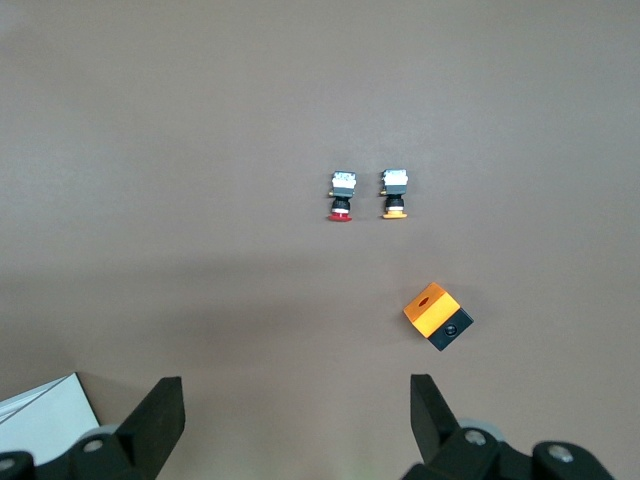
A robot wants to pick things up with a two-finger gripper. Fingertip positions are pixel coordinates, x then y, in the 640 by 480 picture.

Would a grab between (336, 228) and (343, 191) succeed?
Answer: No

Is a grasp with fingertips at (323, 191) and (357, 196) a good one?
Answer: Yes

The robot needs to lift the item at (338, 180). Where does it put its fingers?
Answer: [[323, 194], [357, 198]]

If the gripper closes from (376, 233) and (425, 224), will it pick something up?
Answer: No

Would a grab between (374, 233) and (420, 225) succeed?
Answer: No

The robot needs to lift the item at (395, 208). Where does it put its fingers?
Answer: [[376, 194], [409, 193]]

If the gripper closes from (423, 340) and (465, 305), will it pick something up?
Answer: Yes

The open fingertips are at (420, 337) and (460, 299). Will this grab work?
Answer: Yes

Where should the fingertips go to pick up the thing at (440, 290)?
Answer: [[417, 335], [458, 297]]

